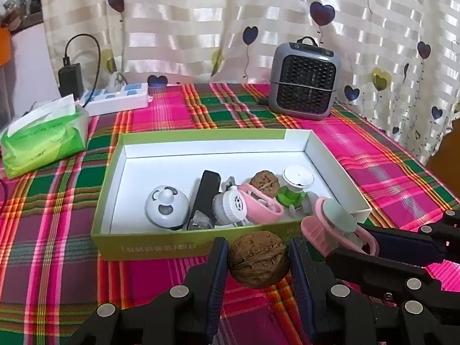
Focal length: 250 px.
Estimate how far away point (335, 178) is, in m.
0.269
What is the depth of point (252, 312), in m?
0.160
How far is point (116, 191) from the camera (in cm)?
22.1
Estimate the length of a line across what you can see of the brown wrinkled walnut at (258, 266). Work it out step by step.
True size: about 2.7 cm
Endpoints: (256, 232), (261, 289)
Apparent size = sqrt((261 - 256)^2 + (289 - 232)^2) = 57 px
